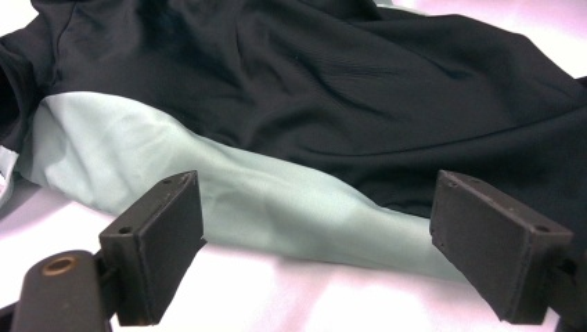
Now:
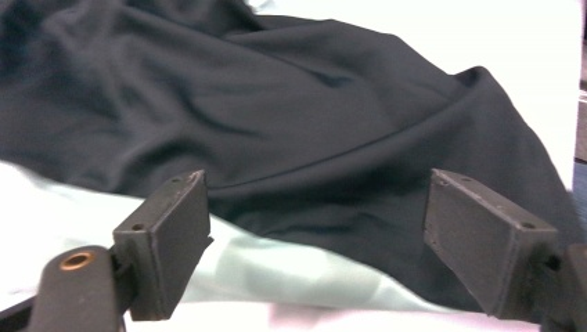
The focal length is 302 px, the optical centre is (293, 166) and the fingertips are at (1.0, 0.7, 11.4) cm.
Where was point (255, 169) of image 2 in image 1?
[380, 144]
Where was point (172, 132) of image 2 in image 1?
[304, 102]
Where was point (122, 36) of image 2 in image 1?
[253, 12]
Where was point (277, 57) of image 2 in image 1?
[403, 46]
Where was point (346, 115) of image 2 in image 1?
[467, 107]
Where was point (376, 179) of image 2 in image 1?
[501, 167]
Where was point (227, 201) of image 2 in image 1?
[356, 168]
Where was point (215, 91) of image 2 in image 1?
[342, 71]
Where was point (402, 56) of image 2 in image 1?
[529, 56]
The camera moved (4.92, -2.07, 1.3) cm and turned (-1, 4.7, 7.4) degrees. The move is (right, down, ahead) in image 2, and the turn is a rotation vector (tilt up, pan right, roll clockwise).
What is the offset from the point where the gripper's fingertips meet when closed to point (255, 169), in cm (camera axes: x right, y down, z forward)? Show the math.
Same point in image 1: (380, 144)
Lens distortion: small
Corrected for the turn = (380, 144) rotated by (1, -4.7, -7.4) degrees = (350, 130)
Shift in x = 350 - 255 = 95 px
Pixels from centre = 350 - 293 = 57 px
Depth = (focal length * move right - pixels from centre * move ahead) / shift = (302 * 4.92 - 57 * 1.3) / 95 = (1485.84 - 74.1) / 95 = 1411.74 / 95 = 14.9 cm
Right of the camera = (x - centre x) * depth / focal length = (255 - 293) * 14.9 / 302 = -1.9 cm
Down from the camera = (y - centre y) * depth / focal length = (169 - 166) * 14.9 / 302 = 0.1 cm
Offset = (right, down, depth) - fingertips = (-1.9, 0.1, 14.9) - (1.0, 0.7, 11.4) = (-2.9, -0.6, 3.5) cm
Between the fingers? no
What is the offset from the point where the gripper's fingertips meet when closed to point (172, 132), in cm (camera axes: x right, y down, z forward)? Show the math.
Same point in image 1: (304, 102)
Lens distortion: small
Corrected for the turn = (304, 102) rotated by (1, -4.7, -7.4) degrees = (271, 97)
Shift in x = 271 - 172 = 99 px
Pixels from centre = 271 - 293 = -22 px
Depth = (focal length * move right - pixels from centre * move ahead) / shift = (302 * 4.92 - (-22) * 1.3) / 99 = (1485.84 - (-28.6)) / 99 = 1514.44 / 99 = 15.3 cm
Right of the camera = (x - centre x) * depth / focal length = (172 - 293) * 15.3 / 302 = -6.1 cm
Down from the camera = (y - centre y) * depth / focal length = (132 - 166) * 15.3 / 302 = -1.7 cm
Offset = (right, down, depth) - fingertips = (-6.1, -1.7, 15.3) - (1.0, 0.7, 11.4) = (-7.1, -2.4, 3.9) cm
Between the fingers? no
